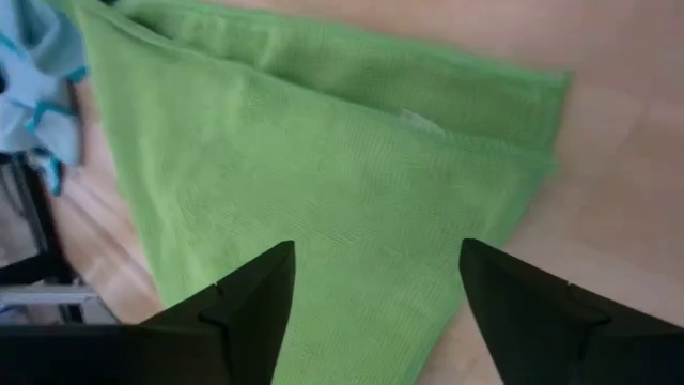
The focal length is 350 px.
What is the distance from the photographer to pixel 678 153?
0.307 ft

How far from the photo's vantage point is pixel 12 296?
526mm

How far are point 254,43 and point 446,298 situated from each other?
149mm

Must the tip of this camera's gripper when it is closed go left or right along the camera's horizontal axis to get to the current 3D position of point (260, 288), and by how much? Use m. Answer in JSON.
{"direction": "left", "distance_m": 0.028}

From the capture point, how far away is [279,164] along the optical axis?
176 millimetres

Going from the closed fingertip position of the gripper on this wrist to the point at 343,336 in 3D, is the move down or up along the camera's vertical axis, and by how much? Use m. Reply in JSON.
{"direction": "down", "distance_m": 0.052}

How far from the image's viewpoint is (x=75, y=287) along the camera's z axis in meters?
0.56

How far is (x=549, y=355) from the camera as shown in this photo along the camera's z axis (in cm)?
6.6

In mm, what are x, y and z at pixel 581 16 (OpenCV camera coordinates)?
(68, -50, 97)

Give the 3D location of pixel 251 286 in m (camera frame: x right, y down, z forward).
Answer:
(-0.019, 0.019, 0.073)

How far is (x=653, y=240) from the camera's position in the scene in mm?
103

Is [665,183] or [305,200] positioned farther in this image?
[305,200]

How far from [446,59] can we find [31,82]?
0.41 meters

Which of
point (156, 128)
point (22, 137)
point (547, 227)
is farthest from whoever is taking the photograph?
point (22, 137)

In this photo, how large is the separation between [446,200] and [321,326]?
0.09m

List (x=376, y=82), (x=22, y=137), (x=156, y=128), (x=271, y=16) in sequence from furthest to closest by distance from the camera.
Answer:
1. (x=22, y=137)
2. (x=156, y=128)
3. (x=271, y=16)
4. (x=376, y=82)

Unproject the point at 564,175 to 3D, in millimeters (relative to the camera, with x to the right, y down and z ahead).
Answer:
(72, -6, 111)

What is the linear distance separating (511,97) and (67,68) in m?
0.32

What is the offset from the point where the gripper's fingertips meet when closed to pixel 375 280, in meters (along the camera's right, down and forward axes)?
(0.004, 0.021, 0.048)

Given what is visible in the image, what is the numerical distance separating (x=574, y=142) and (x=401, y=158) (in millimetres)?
58

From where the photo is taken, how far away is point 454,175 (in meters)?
0.13

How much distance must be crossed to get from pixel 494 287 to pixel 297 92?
0.384ft

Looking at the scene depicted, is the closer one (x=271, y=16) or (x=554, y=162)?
(x=554, y=162)

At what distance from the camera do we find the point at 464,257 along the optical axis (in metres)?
0.10

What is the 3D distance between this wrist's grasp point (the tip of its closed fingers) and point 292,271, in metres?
0.03

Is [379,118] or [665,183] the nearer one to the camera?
[665,183]

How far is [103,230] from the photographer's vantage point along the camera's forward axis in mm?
425
